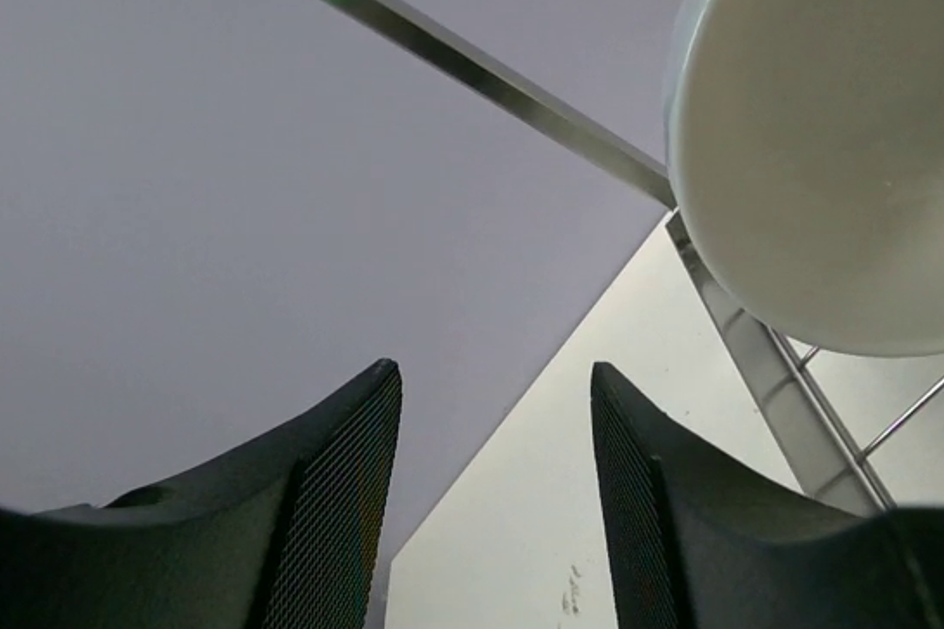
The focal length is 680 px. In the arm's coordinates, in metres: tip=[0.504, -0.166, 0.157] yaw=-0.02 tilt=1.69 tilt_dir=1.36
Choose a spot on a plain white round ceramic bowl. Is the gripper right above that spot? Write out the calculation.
Plain white round ceramic bowl: at (872, 99)
Going straight down, the gripper lands at: (920, 566)
Gap right in the picture ~ 0.084 m (measured in the arm's xy plane; from this camera angle, the point appears left of the landing spot)
Gap up in the picture ~ 0.042 m
Picture right, in the arm's axes = (cos(yaw), sin(yaw)) = (cos(-0.02), sin(-0.02)) = (1.000, -0.020)
Picture up, in the arm's axes = (-sin(yaw), cos(yaw)) = (0.020, 1.000)
Move = gap right * picture right + gap up * picture up = 0.084 * (1.000, -0.020) + 0.042 * (0.020, 1.000) = (0.085, 0.040) m
New position = tip + move = (0.504, -0.166) + (0.085, 0.040) = (0.589, -0.126) m
Length of the move = sqrt(0.085**2 + 0.040**2) = 0.094 m
Lined up (within 0.02 m)? 0.094 >= 0.02, so no
